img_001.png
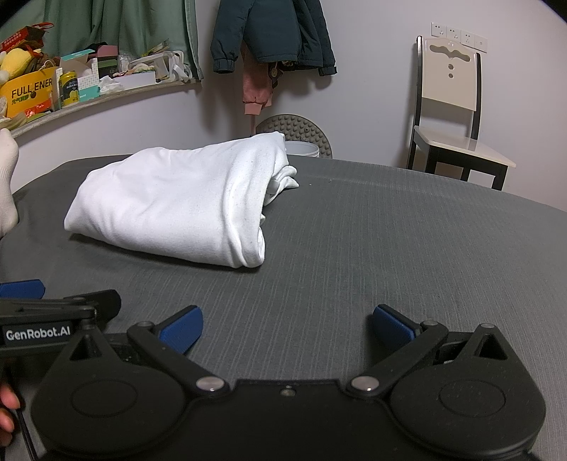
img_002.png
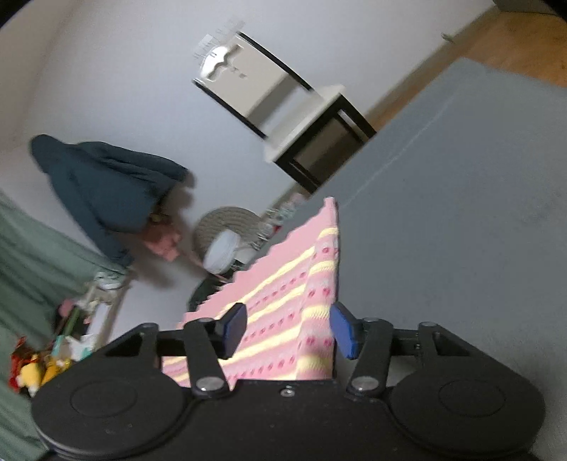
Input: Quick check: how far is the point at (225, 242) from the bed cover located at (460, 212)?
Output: 122.2 cm
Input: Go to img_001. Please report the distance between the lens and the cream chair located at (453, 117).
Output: 105.3 cm
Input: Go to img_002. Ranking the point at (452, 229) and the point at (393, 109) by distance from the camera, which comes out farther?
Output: the point at (393, 109)
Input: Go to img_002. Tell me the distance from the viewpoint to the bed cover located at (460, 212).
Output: 17.8 cm
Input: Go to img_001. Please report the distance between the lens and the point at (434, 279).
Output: 15.4 cm
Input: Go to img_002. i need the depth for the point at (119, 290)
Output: 113.8 cm
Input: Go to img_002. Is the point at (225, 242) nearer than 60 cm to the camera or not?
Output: no
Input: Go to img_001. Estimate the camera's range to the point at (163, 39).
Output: 72.0 cm
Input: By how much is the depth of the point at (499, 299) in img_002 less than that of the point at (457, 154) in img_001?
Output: 67.9 cm
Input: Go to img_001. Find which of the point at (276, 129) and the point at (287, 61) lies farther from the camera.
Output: the point at (276, 129)
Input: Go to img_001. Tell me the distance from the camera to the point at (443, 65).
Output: 89.2 cm
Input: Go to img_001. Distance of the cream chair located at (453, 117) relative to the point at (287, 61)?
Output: 88.0 cm
